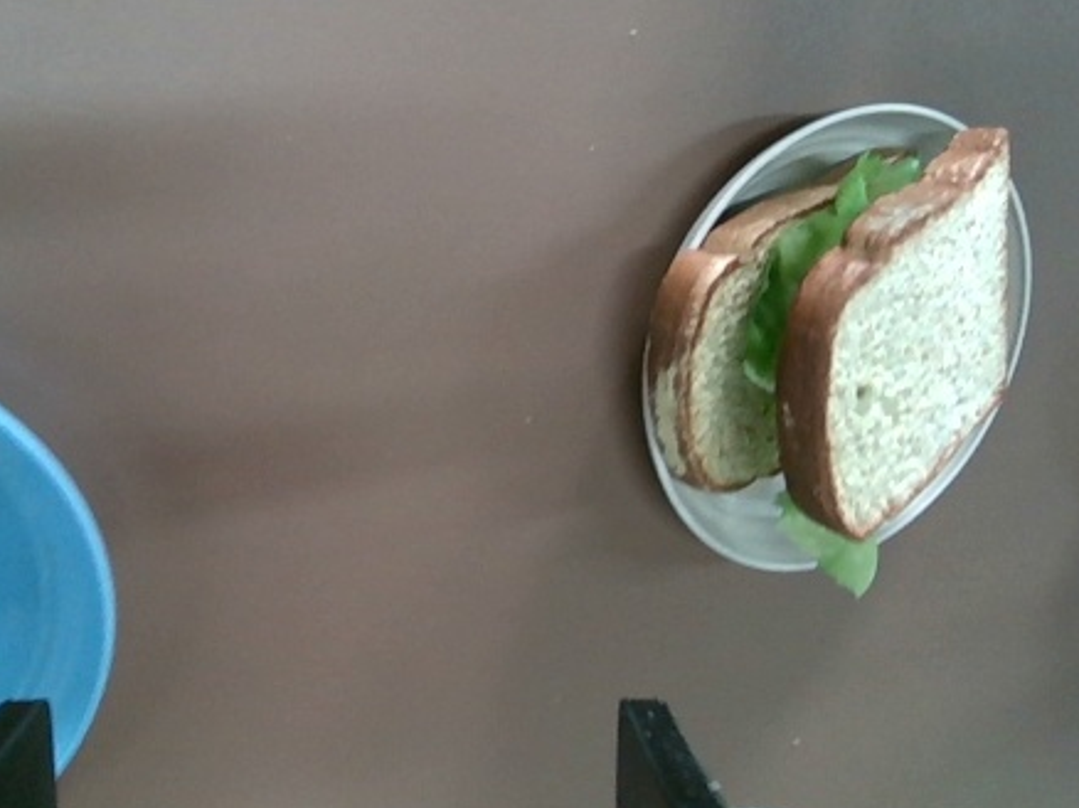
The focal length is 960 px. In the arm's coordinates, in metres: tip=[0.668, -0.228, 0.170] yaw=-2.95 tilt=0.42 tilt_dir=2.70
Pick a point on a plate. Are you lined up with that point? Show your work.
Plate: at (742, 525)
Where the gripper would land: (191, 389)
Offset right in the picture ≈ 0.221 m
Offset up in the picture ≈ -0.090 m
Picture right, in the arm's axes = (cos(yaw), sin(yaw)) = (cos(-2.95), sin(-2.95)) = (-0.982, -0.190)
Picture up, in the arm's axes = (-sin(yaw), cos(yaw)) = (0.190, -0.982)
Move = offset right × picture right + offset up × picture up = 0.221 × (-0.982, -0.190) + (-0.090) × (0.190, -0.982) = (-0.234, 0.046) m
New position = tip + move = (0.668, -0.228) + (-0.234, 0.046) = (0.434, -0.182) m
Length of the move = √((-0.234)² + 0.046²) = 0.238 m
Lined up (within 0.02 m)? 0.238 ≥ 0.02, so no
